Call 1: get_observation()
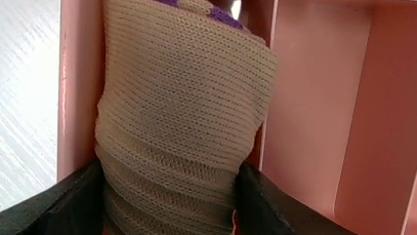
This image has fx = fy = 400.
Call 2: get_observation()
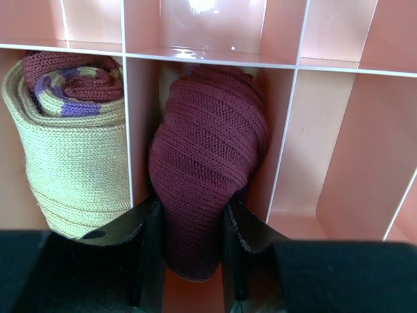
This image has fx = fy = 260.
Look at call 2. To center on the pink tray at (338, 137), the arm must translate right.
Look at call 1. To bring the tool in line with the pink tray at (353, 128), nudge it right.
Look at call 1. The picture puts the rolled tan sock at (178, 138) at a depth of 12.4 centimetres.
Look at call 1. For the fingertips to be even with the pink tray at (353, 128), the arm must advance 4.3 centimetres.
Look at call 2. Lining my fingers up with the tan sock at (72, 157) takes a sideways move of 4.7 centimetres left.
